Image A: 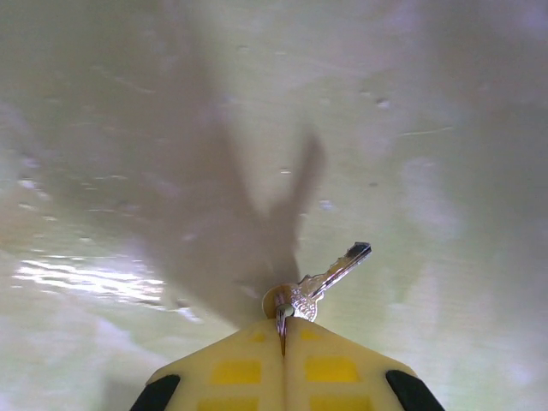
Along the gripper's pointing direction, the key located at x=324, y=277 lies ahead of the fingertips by 0.8 cm.
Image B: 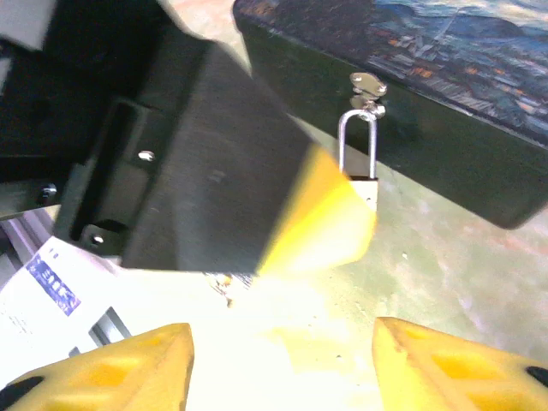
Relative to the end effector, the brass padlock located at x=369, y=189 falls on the right.
